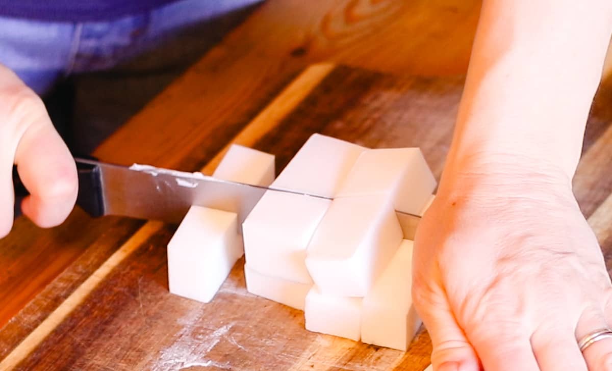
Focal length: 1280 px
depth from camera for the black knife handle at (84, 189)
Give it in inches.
26.9 inches
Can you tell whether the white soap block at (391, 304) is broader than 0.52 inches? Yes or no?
yes
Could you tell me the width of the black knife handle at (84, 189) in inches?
1.0 inches
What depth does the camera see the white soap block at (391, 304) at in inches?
24.1 inches
